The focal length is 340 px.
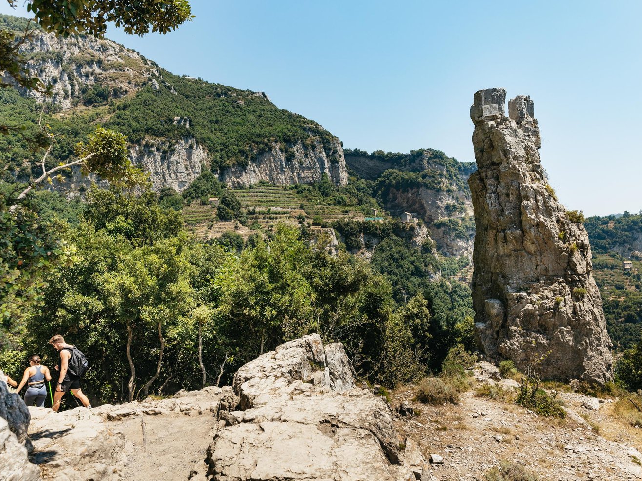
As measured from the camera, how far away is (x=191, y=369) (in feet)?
52.0

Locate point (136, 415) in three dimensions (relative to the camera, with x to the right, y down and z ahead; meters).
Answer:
(-4.44, 4.23, 8.24)

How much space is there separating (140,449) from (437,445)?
21.6 ft

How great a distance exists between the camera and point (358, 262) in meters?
16.8

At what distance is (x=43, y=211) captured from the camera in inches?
1694

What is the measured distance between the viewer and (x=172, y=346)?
49.1 ft

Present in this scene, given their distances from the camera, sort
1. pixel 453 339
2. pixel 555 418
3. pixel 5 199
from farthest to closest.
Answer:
pixel 453 339
pixel 555 418
pixel 5 199

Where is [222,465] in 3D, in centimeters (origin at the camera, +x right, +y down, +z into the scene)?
(-125, 285, 429)

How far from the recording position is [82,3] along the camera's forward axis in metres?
3.71

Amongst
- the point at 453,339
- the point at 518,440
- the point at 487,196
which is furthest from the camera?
the point at 453,339

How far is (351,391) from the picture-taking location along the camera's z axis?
19.7ft

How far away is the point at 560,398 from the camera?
45.2 feet

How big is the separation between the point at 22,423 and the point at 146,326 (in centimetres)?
987

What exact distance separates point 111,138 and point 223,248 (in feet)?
57.6

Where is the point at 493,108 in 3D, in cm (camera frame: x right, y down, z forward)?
(1084, -829, 2122)

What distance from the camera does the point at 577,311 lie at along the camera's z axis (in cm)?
1853

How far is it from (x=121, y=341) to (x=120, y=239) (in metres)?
6.34

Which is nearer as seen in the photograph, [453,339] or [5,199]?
[5,199]

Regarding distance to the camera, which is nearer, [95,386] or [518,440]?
[518,440]

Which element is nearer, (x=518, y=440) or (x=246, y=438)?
(x=246, y=438)

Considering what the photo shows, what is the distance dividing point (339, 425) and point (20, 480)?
360 centimetres

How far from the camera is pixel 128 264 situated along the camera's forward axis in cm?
1297

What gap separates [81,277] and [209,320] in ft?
16.6
